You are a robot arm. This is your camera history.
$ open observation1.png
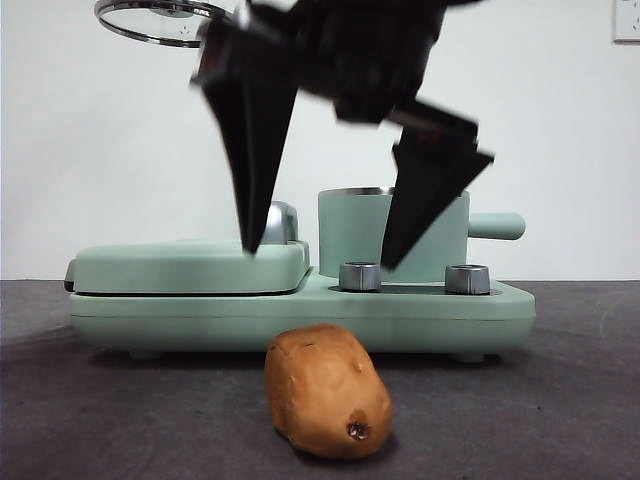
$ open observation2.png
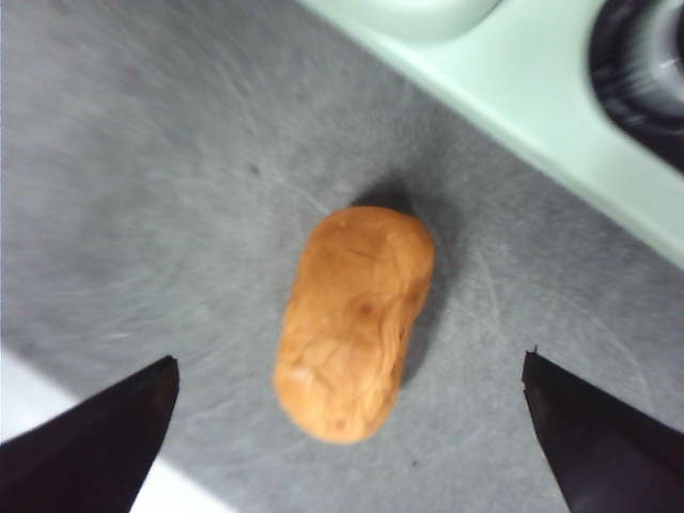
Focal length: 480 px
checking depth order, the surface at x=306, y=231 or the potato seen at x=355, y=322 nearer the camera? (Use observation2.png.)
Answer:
potato seen at x=355, y=322
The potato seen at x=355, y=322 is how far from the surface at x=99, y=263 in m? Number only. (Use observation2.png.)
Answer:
0.134
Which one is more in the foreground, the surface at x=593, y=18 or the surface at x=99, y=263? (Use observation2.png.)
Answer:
surface at x=593, y=18
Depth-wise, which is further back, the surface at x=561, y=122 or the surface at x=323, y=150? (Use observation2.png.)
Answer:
surface at x=323, y=150
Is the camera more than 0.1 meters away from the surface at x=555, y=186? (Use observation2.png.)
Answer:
yes
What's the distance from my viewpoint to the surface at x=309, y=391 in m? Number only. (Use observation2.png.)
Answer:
0.171
